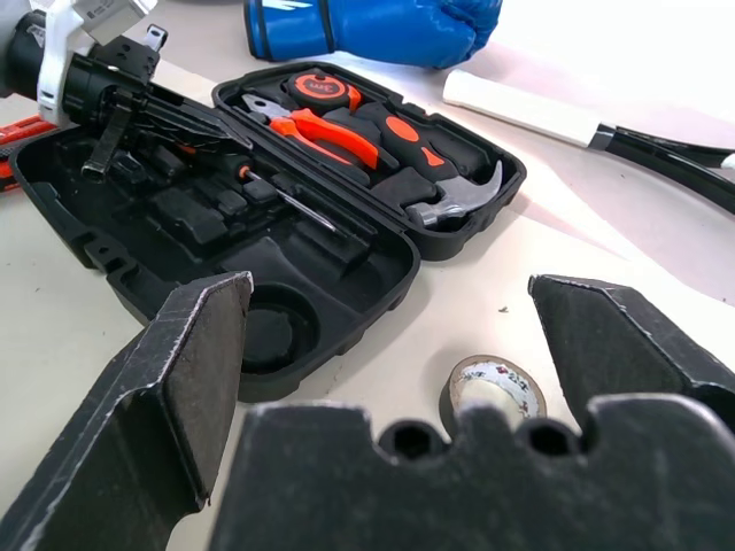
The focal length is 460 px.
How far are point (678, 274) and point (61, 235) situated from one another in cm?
35.9

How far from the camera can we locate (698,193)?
0.358 metres

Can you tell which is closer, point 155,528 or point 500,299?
point 155,528

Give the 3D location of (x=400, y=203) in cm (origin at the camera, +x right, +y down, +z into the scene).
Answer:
(2.1, -3.9, 24.2)

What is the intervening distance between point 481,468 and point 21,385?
0.226 meters

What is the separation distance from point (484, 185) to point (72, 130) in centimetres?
23.3

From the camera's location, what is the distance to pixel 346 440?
51mm

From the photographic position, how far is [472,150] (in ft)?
0.963

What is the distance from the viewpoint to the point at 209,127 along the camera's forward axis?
0.844 feet

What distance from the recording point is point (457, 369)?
0.687 ft

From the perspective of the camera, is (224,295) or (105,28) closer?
(224,295)

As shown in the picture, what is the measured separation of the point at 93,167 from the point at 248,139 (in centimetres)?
8.2

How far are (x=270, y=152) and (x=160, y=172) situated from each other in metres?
0.063

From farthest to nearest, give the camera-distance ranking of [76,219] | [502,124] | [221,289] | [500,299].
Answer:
[502,124] > [500,299] > [76,219] > [221,289]

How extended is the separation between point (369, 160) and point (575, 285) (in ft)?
0.680

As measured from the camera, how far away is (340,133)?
11.12 inches

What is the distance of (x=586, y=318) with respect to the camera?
3.16 inches

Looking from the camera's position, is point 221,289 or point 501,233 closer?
point 221,289

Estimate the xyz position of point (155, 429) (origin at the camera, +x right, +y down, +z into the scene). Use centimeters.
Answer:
(-2.7, 2.0, 6.0)

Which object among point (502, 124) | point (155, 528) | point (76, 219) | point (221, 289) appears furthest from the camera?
point (502, 124)

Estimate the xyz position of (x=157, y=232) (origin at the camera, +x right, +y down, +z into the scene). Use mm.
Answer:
(-103, -22, 230)

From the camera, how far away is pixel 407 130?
0.293 m

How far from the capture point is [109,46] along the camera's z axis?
24.2 cm
